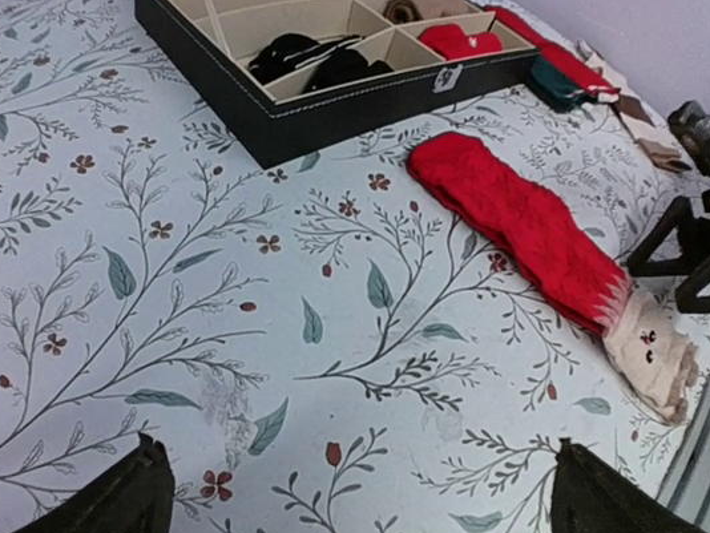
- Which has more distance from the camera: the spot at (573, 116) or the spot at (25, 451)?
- the spot at (573, 116)
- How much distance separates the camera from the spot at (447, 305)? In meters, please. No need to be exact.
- approx. 0.26 m
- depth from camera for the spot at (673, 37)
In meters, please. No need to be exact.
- approx. 0.53 m
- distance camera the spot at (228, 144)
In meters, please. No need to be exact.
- approx. 0.29 m
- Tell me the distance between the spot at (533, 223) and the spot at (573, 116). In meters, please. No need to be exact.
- approx. 0.25 m
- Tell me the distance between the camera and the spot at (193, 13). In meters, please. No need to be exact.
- approx. 0.32 m
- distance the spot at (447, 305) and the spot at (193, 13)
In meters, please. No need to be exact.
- approx. 0.30 m
